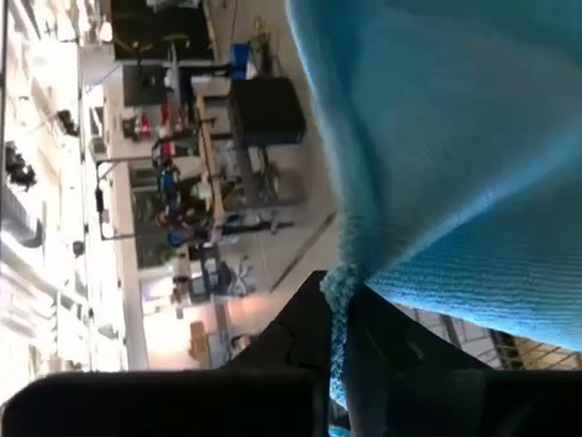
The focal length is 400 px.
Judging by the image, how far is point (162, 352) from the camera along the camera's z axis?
4158 millimetres

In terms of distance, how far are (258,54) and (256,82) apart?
0.649 m

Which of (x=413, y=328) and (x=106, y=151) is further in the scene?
(x=106, y=151)

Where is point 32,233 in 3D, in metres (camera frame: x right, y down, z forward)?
(-2.504, 0.148, 3.855)

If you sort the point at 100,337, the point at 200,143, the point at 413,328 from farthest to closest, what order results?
the point at 100,337, the point at 200,143, the point at 413,328

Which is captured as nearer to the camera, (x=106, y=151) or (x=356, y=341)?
(x=356, y=341)

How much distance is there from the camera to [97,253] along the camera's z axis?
4.234m

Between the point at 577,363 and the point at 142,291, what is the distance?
4315mm

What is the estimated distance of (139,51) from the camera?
3.984 meters

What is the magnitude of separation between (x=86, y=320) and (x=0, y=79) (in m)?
2.417

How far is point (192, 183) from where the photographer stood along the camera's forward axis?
3.870 meters

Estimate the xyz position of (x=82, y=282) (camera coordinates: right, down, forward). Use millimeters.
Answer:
(-2180, 670, 4156)

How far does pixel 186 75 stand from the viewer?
3935 millimetres

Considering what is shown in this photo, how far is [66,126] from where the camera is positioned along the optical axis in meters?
4.416

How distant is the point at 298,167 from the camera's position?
3374 millimetres

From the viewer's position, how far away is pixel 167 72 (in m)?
4.062

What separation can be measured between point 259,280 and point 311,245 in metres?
1.250

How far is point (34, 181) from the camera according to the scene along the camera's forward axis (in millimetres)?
3966

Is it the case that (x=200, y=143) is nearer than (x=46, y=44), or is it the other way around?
(x=200, y=143)

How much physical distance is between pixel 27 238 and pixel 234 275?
2037 millimetres

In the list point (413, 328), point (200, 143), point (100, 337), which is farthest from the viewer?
point (100, 337)

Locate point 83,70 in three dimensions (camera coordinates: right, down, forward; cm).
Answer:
(-232.7, -166.4, 447.2)

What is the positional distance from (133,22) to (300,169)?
2.398 metres
